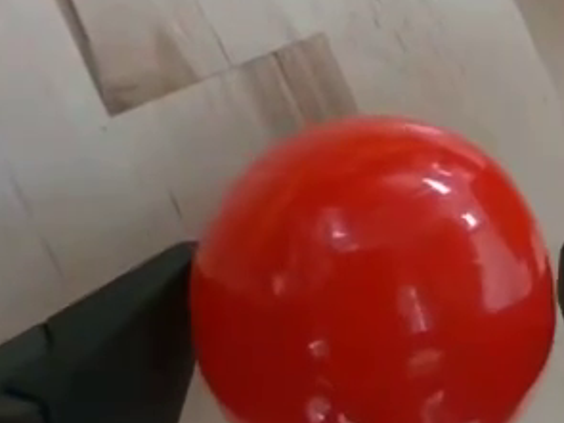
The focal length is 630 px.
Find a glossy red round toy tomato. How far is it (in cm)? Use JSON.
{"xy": [375, 311], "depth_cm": 8.2}
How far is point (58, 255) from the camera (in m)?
0.110
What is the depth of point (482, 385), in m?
0.085
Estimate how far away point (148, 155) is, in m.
0.116
